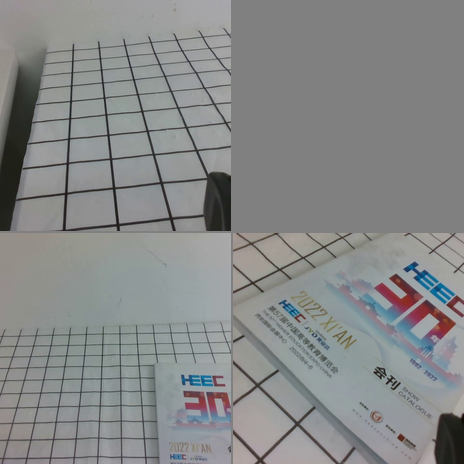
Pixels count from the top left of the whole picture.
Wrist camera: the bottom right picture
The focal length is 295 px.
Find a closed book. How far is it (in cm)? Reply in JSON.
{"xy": [357, 335], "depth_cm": 31.0}
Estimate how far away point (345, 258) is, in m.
0.375
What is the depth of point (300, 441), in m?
0.243
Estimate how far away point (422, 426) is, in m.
0.273
